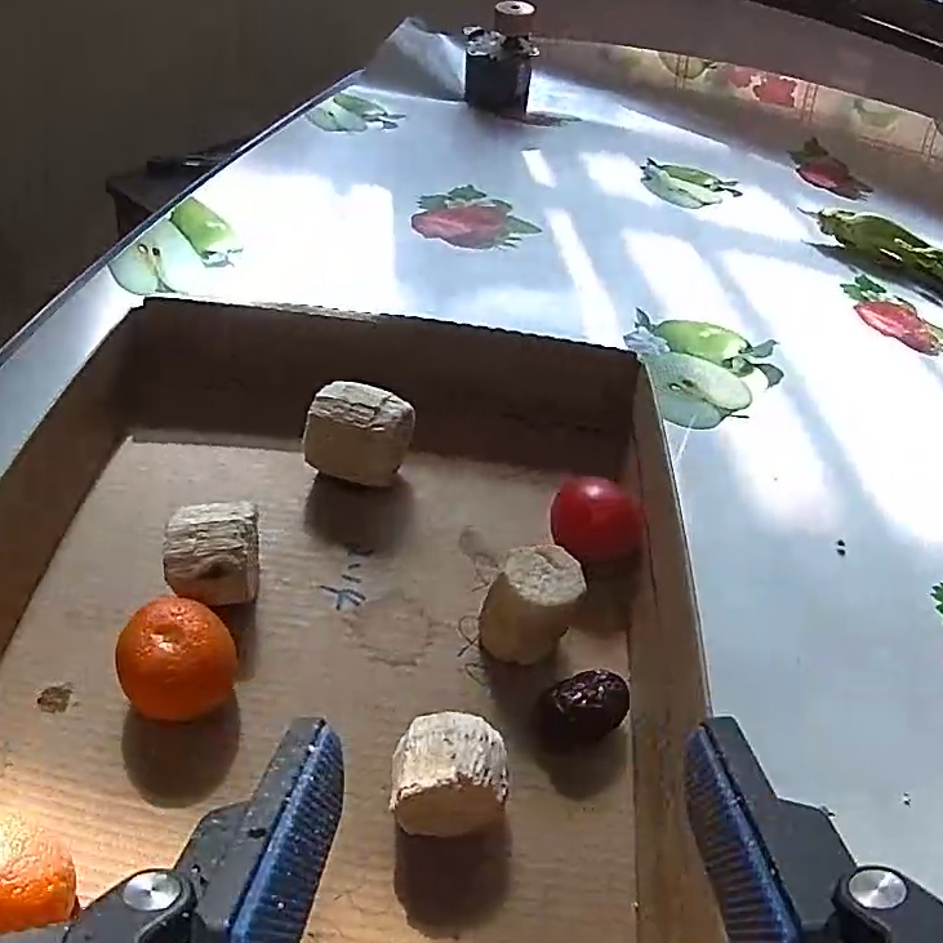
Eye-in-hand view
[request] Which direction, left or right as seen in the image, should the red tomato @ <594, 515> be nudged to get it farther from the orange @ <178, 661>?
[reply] Right
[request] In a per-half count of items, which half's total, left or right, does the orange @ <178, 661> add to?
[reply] Left
